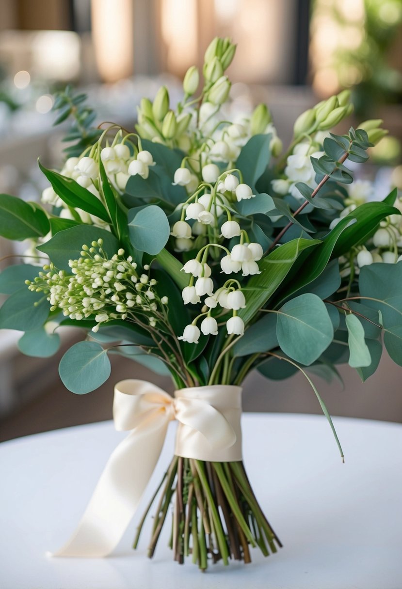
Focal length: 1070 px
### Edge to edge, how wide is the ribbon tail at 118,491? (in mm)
33 millimetres

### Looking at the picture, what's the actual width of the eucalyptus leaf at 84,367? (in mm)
36 millimetres

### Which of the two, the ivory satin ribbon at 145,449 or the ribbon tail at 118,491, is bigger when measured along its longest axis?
the ivory satin ribbon

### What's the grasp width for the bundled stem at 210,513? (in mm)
97 millimetres

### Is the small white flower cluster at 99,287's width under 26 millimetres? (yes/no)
no

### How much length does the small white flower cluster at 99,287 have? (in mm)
89 millimetres

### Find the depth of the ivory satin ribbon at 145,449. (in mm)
794 millimetres

